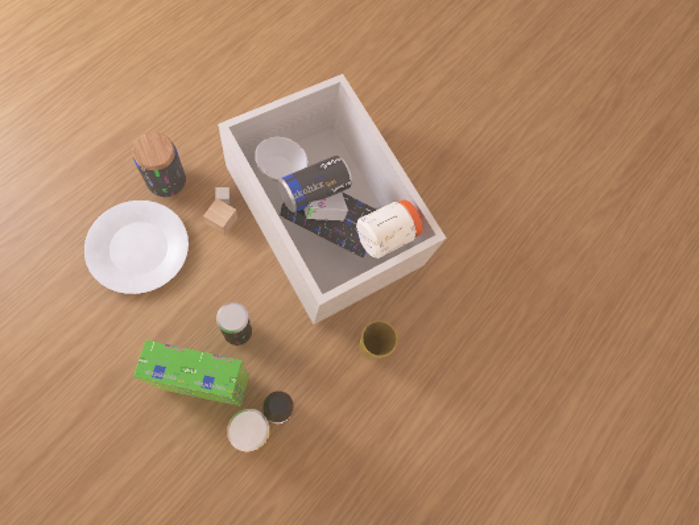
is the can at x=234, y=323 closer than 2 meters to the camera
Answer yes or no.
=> Yes.
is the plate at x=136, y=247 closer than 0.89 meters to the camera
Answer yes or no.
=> No.
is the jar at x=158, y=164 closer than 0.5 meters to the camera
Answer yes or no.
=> No.
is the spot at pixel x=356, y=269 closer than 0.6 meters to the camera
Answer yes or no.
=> No.
